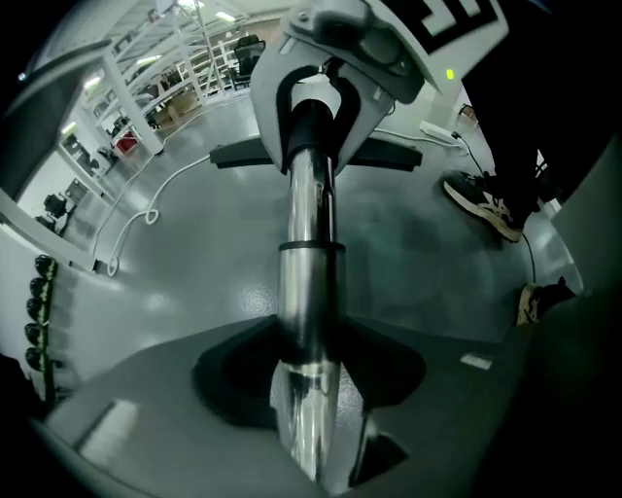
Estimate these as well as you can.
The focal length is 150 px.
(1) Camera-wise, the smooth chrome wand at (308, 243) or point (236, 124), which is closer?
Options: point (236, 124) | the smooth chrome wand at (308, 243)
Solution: the smooth chrome wand at (308, 243)
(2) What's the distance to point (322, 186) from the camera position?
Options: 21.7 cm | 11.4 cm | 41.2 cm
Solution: 11.4 cm
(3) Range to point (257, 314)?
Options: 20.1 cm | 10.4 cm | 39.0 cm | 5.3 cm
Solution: 20.1 cm
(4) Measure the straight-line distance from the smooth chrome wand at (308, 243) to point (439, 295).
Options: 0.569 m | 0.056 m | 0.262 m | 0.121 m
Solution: 0.262 m
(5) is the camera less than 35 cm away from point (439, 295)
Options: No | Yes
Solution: Yes
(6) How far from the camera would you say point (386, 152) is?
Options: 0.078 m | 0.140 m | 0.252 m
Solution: 0.140 m
